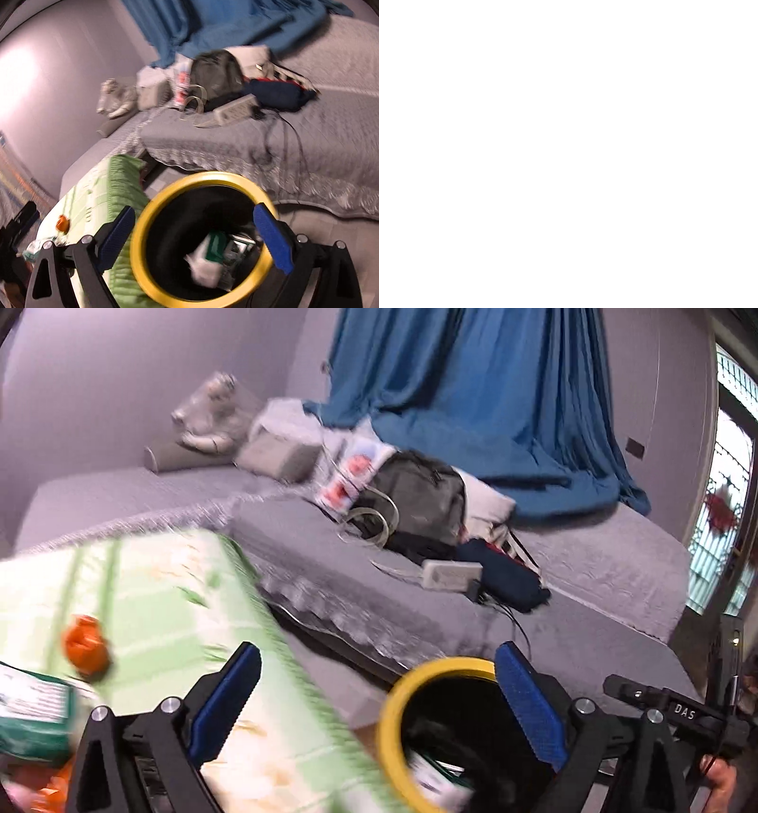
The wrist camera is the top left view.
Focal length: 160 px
what depth is the spot at pixel (247, 256) at
Use centimetres. Roughly is fine. 31 centimeters
what depth is the spot at pixel (155, 138) at
Use centimetres. Roughly is fine. 103 centimeters
what depth is the yellow-rimmed black bin at pixel (153, 280) at
Use centimetres. Roughly is fine. 21 centimeters
what depth is the spot at pixel (75, 153) at
Use centimetres. Roughly is fine. 168 centimeters
what depth is the spot at pixel (116, 128) at
Use centimetres. Roughly is fine. 174 centimeters
what depth is the spot at pixel (152, 58) at
Use centimetres. Roughly is fine. 194 centimeters
What is the depth value of the spot at pixel (59, 170)? Use centimetres. Roughly is fine. 154 centimeters
Give me the range from the camera to the spot at pixel (289, 127). Use centimetres. Roughly is fine. 48 centimeters
